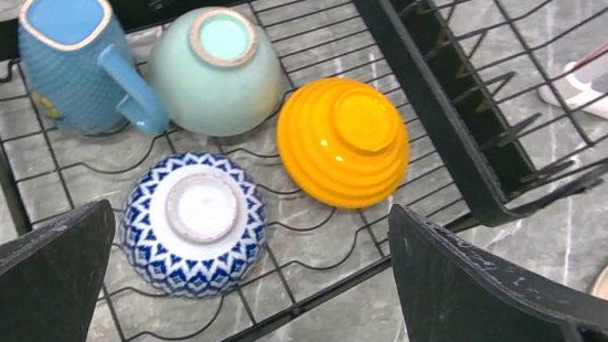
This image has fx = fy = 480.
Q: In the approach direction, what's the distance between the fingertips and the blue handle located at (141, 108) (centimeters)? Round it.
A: 18 cm forward.
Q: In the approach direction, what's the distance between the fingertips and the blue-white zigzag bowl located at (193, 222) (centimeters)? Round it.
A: 9 cm forward.
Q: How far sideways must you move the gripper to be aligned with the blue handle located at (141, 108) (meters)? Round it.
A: I'd say 0.09 m left.
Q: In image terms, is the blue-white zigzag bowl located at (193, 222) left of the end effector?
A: Yes
